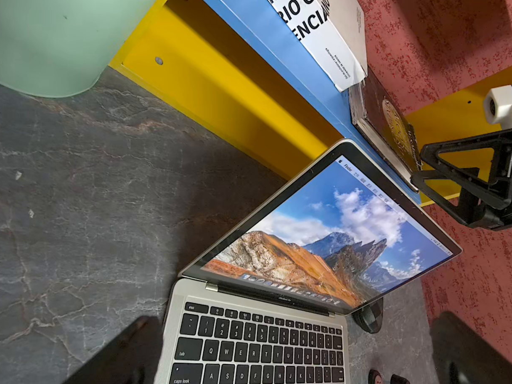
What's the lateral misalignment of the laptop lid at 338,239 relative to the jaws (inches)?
right by 1.8 inches
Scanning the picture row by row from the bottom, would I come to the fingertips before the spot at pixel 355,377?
no
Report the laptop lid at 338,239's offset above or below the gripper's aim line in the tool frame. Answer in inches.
down by 4.2 inches
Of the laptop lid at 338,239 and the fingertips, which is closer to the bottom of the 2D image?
the fingertips
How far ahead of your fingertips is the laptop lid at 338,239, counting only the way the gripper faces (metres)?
approx. 0.168 metres
